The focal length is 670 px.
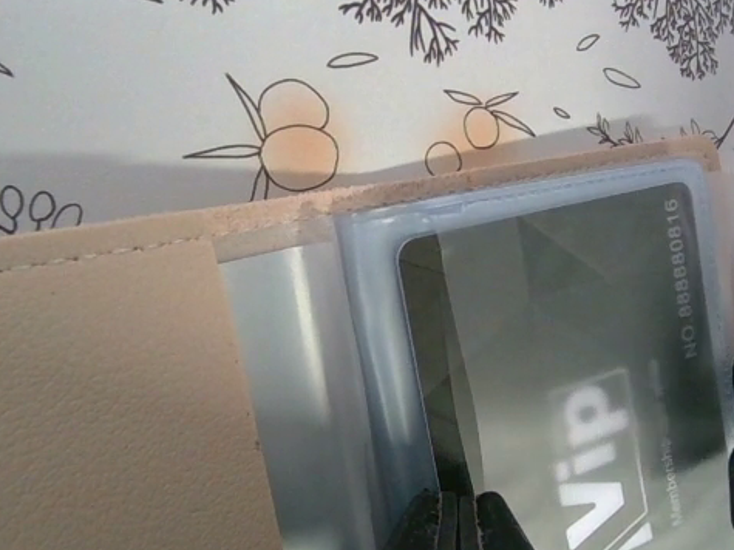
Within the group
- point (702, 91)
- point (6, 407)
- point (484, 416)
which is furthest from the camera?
point (702, 91)

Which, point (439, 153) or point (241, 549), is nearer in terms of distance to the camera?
point (241, 549)

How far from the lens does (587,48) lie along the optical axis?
0.113m

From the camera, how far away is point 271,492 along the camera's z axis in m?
0.083

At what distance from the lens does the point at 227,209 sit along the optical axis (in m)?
0.088

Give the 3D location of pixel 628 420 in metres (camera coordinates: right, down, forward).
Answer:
(0.042, 0.023, 0.102)

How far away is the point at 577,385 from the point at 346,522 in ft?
0.128

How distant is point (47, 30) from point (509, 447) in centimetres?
7.9

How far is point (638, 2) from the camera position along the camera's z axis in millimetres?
119

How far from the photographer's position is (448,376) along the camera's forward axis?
0.092 m

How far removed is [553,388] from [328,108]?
0.052m

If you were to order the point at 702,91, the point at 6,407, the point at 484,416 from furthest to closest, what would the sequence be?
the point at 702,91 → the point at 484,416 → the point at 6,407

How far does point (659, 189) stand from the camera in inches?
4.09

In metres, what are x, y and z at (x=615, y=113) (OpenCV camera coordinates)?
(0.045, -0.029, 0.116)

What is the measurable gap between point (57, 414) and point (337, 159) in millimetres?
47

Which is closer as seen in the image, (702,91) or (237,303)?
(237,303)

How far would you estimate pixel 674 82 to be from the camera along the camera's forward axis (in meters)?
0.122

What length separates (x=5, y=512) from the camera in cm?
7.0

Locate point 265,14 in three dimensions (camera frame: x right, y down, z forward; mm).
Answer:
(-13, -34, 91)

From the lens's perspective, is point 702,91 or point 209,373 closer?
point 209,373

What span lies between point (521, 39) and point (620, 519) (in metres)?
0.079

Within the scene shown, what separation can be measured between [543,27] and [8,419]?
0.094 m

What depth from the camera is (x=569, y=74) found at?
0.112m
